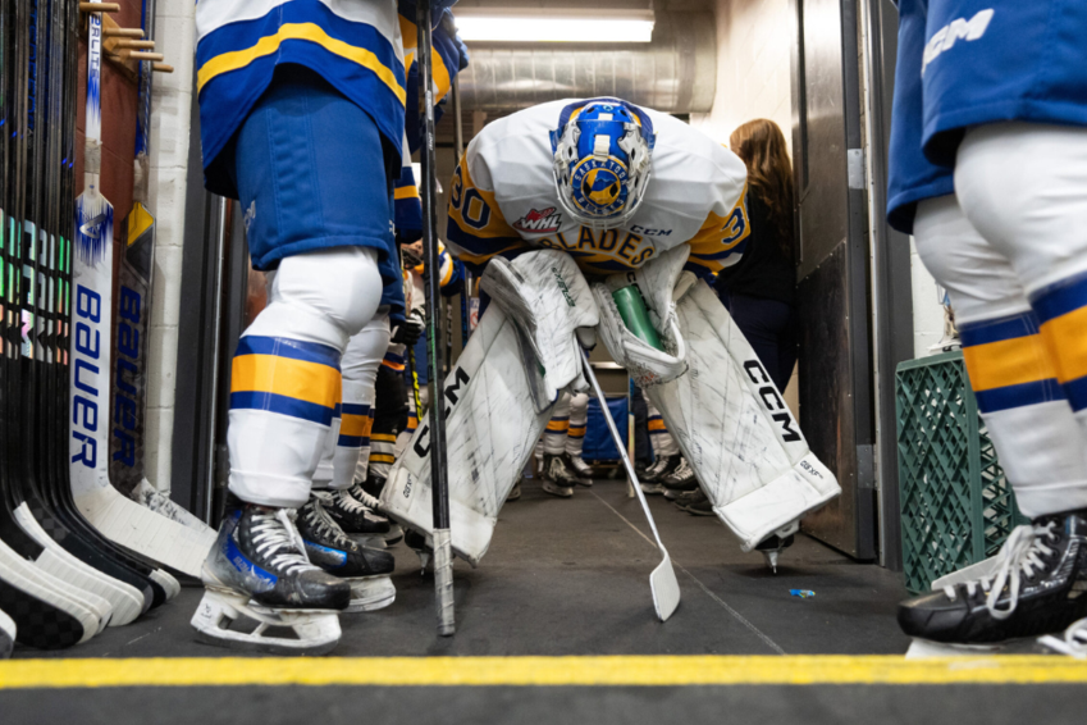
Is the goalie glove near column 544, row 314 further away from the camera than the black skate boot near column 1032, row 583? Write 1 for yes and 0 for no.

1

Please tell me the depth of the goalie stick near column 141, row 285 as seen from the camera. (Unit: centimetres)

233.2

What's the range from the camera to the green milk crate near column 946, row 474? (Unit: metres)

1.893

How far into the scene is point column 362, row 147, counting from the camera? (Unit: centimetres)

166.5

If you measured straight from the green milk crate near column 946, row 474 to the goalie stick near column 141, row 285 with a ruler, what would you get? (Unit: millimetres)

1766

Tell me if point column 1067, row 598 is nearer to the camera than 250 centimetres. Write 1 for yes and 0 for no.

1

